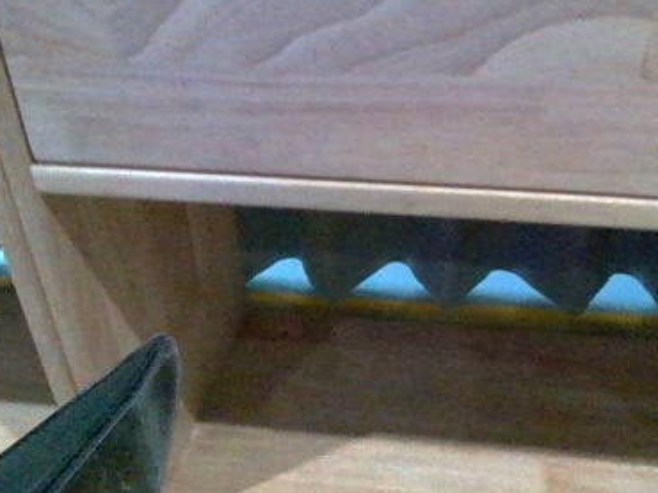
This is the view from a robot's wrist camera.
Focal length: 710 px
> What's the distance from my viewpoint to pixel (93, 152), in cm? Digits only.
40.4
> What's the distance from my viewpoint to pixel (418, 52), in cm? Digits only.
32.7
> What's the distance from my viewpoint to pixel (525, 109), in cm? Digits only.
33.4
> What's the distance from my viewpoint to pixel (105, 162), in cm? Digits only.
40.8
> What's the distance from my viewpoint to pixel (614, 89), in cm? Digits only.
31.8
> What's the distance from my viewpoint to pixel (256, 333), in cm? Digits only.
80.9
